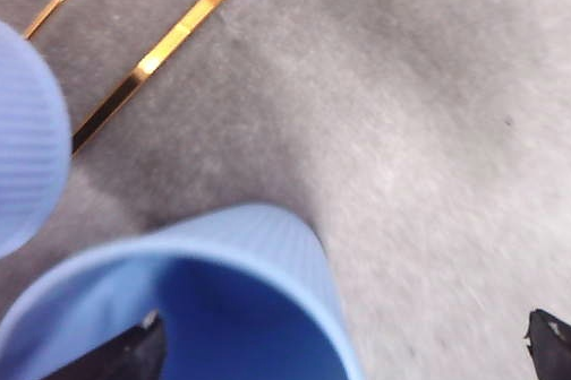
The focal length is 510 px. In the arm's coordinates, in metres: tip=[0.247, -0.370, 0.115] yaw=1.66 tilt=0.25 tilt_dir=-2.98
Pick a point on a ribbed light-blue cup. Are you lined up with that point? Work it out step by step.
Ribbed light-blue cup: pixel (24, 126)
Spot straight below the gripper: (355, 251)
Error right in the image ~ -0.094 m
Error up in the image ~ 0.051 m
Image right, in the arm's axes = (cos(yaw), sin(yaw)) = (cos(1.66), sin(1.66)) = (-0.089, 0.996)
Image up, in the arm's axes = (-sin(yaw), cos(yaw)) = (-0.996, -0.089)
Move = error right * image right + error up * image up = -0.094 * (-0.089, 0.996) + 0.051 * (-0.996, -0.089) = (-0.042, -0.098) m
Target = tip + move = (0.247, -0.370) + (-0.042, -0.098) = (0.205, -0.468) m
Distance to move = sqrt((-0.042)**2 + (-0.098)**2) = 0.107 m
Lined up (within 0.02 m)? 0.107 >= 0.02, so no
